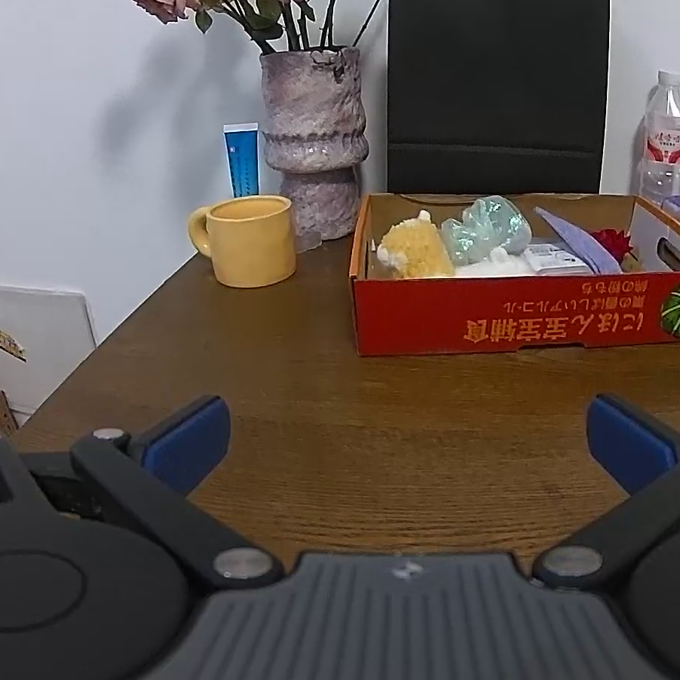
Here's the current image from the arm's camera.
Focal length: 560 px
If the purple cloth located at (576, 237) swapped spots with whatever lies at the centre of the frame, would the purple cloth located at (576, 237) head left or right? Left
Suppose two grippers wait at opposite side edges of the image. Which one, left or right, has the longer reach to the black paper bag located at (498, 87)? Left
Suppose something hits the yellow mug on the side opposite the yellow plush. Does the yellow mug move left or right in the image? Right
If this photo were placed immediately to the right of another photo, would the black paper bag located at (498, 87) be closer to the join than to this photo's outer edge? No
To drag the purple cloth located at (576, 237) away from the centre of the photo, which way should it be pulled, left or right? Right
